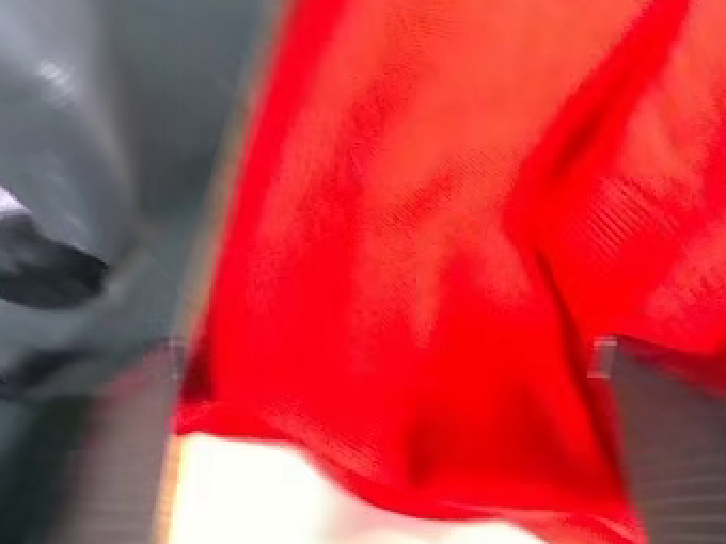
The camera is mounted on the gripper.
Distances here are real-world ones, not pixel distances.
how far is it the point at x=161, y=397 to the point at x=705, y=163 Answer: About 94 mm
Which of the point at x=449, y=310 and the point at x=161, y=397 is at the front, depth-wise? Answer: The point at x=161, y=397
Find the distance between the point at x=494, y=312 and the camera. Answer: About 122 mm
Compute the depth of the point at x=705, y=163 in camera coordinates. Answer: About 136 mm
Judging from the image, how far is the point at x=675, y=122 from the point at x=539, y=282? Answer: About 38 mm
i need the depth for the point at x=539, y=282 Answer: About 126 mm
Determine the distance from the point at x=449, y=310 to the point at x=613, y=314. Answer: About 26 mm
